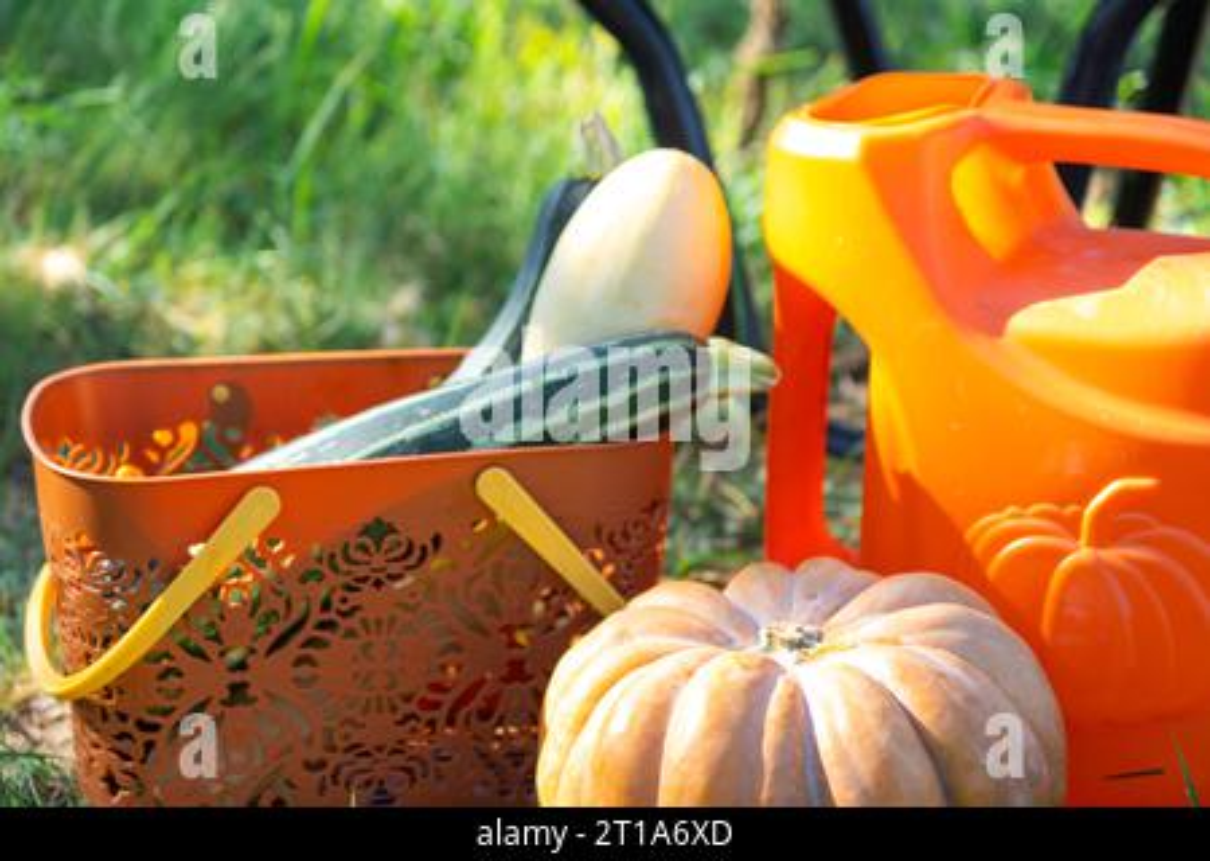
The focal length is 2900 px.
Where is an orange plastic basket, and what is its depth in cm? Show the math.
Position in the image: (310, 587)
Opposite edges: (52, 566), (643, 587)
Size in pixels = sqrt((643 - 52)**2 + (587 - 566)**2) = 591 px
Physical size ~ 27.7 cm
Depth = focal length * physical size / size in pixels = 2900 * 27.7 / 591 = 135.9 cm
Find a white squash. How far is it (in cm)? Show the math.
Position in the image: (638, 256)
Opposite edges: (522, 356), (716, 184)
Size in pixels = sqrt((716 - 522)**2 + (356 - 184)**2) = 259 px
Physical size ~ 12.6 cm
Depth = focal length * physical size / size in pixels = 2900 * 12.6 / 259 = 141.1 cm
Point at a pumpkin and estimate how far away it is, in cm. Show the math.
Position in the image: (802, 700)
Opposite edges: (544, 706), (1050, 695)
Size in pixels = sqrt((1050 - 544)**2 + (706 - 695)**2) = 506 px
Physical size ~ 21.5 cm
Depth = focal length * physical size / size in pixels = 2900 * 21.5 / 506 = 123.2 cm
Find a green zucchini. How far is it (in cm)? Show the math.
Position in the image: (539, 402)
Opposite edges: (237, 466), (770, 364)
Size in pixels = sqrt((770 - 237)**2 + (466 - 364)**2) = 543 px
Physical size ~ 25.8 cm
Depth = focal length * physical size / size in pixels = 2900 * 25.8 / 543 = 137.8 cm
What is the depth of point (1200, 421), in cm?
129.6
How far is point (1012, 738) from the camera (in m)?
1.232
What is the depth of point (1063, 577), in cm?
132.8
